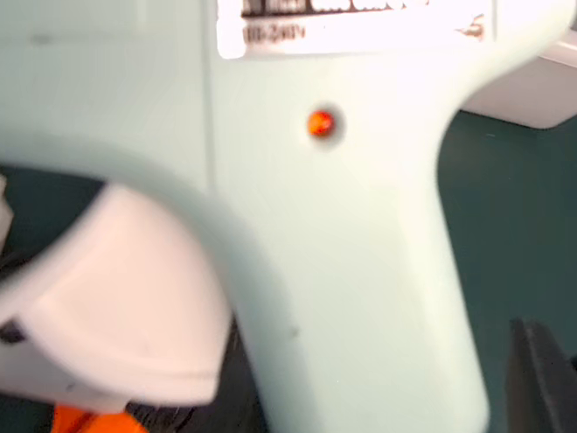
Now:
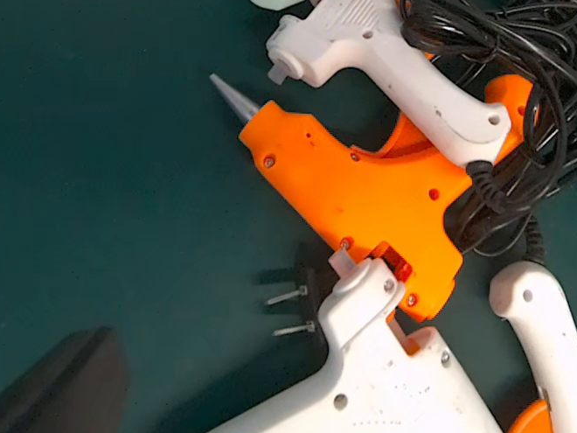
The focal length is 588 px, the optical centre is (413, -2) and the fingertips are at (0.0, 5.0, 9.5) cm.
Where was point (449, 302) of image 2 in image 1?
out of view
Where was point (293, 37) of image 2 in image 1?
out of view
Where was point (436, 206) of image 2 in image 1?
out of view
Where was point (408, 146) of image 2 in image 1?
[69, 429]
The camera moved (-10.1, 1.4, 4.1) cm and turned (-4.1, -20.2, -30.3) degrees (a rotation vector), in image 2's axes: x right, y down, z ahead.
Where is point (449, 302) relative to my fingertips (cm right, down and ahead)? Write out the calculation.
Match in image 1: out of view, so can't triangulate
Depth: about 25.0 cm
Right of the camera: about 1.5 cm
Down from the camera: about 12.0 cm
Offset = (right, down, depth) - fingertips = (1.5, 12.0, 25.0) - (0.0, 5.0, 9.5) = (1.5, 7.0, 15.5) cm
Between the fingers? no
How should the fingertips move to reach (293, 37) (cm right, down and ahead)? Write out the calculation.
Match in image 1: out of view, so can't triangulate
Depth: about 23.9 cm
Right of the camera = (x - centre x) * depth / focal length = (293 - 413) * 23.9 / 588 = -4.9 cm
Down from the camera = (y - centre y) * depth / focal length = (37 - (-2)) * 23.9 / 588 = 1.6 cm
Offset = (right, down, depth) - fingertips = (-4.9, 1.6, 23.9) - (0.0, 5.0, 9.5) = (-4.9, -3.4, 14.4) cm
Between the fingers? no
